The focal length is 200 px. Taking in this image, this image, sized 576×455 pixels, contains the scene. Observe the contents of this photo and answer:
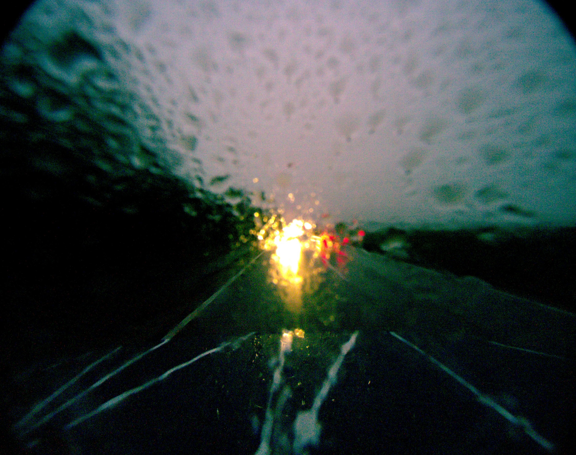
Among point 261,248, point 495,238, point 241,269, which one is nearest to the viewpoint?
point 241,269

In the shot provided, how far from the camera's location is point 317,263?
9.52 m

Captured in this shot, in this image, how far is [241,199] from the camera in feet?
95.6

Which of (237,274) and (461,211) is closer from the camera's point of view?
(461,211)

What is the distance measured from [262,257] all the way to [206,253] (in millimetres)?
6305

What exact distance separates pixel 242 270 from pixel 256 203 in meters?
26.6

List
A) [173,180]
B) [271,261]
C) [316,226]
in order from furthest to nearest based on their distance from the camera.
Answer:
[173,180]
[271,261]
[316,226]

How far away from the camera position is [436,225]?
7.66ft

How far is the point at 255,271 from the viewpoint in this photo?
7826 millimetres

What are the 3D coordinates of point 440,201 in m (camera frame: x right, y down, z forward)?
(1.53, -0.29, 2.04)

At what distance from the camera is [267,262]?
9966 millimetres

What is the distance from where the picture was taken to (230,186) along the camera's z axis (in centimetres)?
3073

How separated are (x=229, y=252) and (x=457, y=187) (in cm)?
1611

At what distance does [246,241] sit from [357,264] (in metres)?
23.2

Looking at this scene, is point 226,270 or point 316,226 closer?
point 316,226

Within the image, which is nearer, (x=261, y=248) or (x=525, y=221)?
(x=525, y=221)

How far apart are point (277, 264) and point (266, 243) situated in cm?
1445

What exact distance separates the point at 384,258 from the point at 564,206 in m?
11.2

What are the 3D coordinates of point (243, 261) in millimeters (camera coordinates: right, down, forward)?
(-2558, 1772, 11375)

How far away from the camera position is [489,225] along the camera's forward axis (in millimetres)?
1773

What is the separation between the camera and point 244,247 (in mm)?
20118

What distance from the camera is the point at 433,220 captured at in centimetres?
213

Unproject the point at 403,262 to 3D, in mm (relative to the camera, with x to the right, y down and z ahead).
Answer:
(6053, 1720, 10661)
